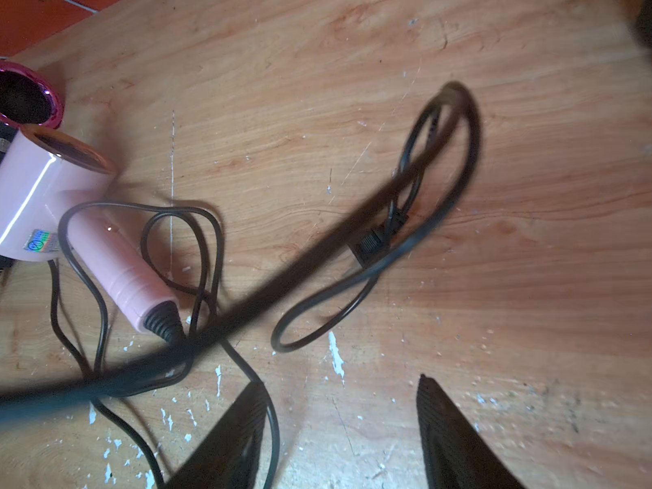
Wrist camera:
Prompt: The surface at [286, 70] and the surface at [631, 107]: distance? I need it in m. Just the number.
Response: 0.251

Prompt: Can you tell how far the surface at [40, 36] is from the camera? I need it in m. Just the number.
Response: 0.484

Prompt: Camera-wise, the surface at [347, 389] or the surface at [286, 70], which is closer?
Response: surface at [347, 389]

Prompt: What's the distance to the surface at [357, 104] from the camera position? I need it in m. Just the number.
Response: 0.219

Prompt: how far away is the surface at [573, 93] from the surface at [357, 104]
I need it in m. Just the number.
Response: 0.143

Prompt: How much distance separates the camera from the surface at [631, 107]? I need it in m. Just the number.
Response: 0.147

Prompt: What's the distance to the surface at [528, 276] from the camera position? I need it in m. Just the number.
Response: 0.155

